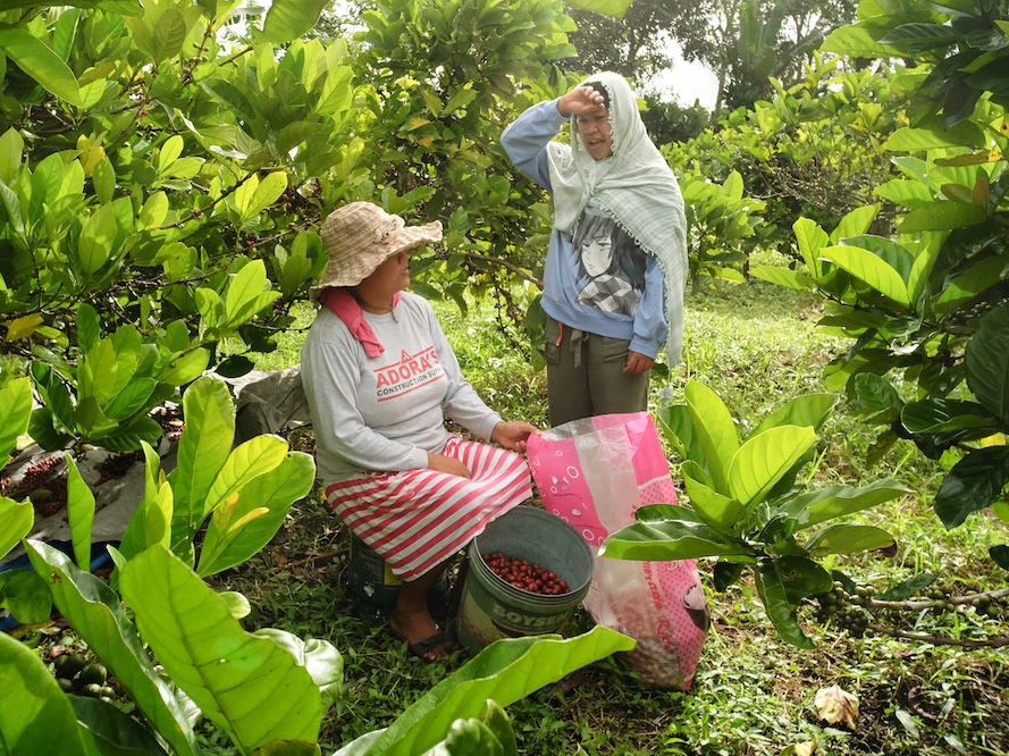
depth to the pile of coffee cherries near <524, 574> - 90.6 in
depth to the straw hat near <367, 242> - 90.8 in
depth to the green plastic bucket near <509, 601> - 82.4 in
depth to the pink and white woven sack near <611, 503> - 91.2 in
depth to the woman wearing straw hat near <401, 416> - 95.1 in
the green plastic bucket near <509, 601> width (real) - 11.9 in
